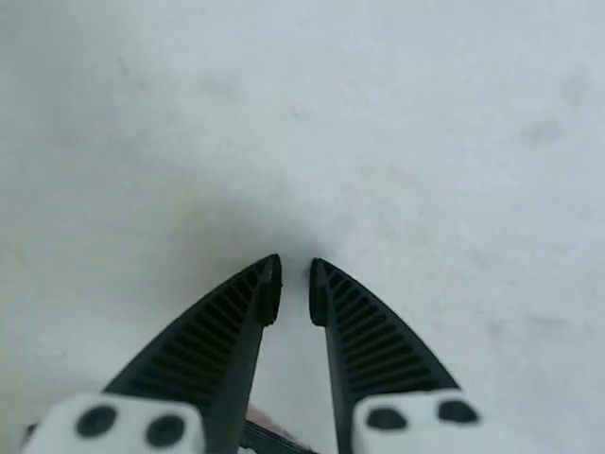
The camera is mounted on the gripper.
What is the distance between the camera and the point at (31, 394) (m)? Roughly 0.165 m.
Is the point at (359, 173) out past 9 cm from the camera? Yes.
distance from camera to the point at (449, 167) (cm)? Roughly 13.2 cm.
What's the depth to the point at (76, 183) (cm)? Roughly 13.8 cm.
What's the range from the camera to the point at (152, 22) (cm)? Roughly 12.2 cm.
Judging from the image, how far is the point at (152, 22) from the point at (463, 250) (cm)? Roughly 11.8 cm.
